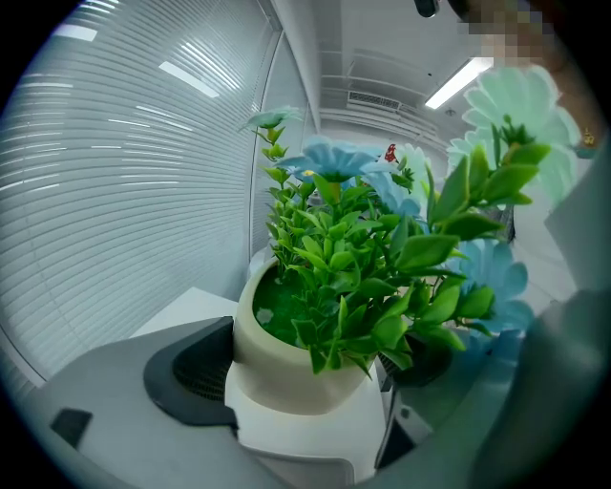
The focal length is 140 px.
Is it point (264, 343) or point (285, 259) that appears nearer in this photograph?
point (264, 343)

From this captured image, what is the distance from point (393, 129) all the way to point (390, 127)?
7.6 cm

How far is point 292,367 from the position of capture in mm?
63

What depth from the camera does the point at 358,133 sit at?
97.62 inches

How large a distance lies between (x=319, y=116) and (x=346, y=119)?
53.3 centimetres

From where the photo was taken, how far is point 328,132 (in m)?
2.543

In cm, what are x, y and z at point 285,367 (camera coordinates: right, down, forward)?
(-1.1, 6.5, 6.3)

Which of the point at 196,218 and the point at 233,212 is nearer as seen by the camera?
the point at 196,218

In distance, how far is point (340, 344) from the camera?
6.5cm

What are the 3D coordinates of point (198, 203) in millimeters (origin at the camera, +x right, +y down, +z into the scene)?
(-429, -166, 484)

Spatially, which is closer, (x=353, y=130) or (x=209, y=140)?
(x=209, y=140)

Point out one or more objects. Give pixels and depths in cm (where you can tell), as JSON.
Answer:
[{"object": "stiff-looking green leaves", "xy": [353, 278]}, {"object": "pot", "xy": [276, 357], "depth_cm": 6.5}]

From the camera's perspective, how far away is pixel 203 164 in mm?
454

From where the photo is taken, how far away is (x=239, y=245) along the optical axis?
0.847 m

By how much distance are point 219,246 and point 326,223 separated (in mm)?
730

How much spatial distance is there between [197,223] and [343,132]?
3.280 metres

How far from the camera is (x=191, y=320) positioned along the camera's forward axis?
1.008 ft

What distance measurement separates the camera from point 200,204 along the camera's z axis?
0.500 m
